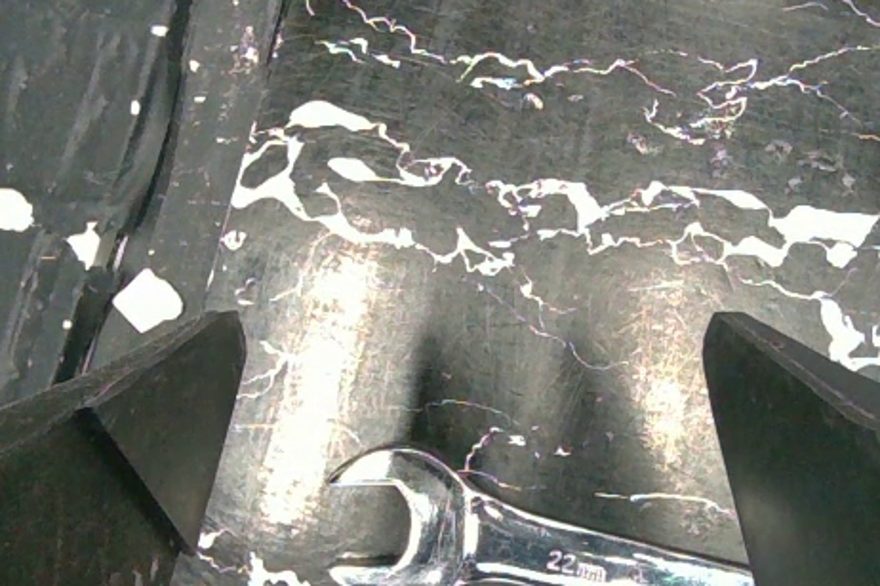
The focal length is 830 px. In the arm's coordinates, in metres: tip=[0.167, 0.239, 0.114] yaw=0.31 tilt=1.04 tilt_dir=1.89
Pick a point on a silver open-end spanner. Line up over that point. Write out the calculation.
Silver open-end spanner: at (568, 556)
Going straight down, the gripper lands at: (479, 342)
Offset right in the picture ≈ 0.024 m
Offset up in the picture ≈ -0.061 m
Picture right, in the arm's axes = (cos(yaw), sin(yaw)) = (cos(0.31), sin(0.31)) = (0.952, 0.305)
Picture up, in the arm's axes = (-sin(yaw), cos(yaw)) = (-0.305, 0.952)
Move = offset right × picture right + offset up × picture up = 0.024 × (0.952, 0.305) + (-0.061) × (-0.305, 0.952) = (0.041, -0.051) m
Target = tip + move = (0.167, 0.239) + (0.041, -0.051) = (0.208, 0.188) m
Length of the move = √(0.041² + (-0.051)²) = 0.065 m
Lined up before the move (within 0.02 m)? 0.065 ≥ 0.02, so no
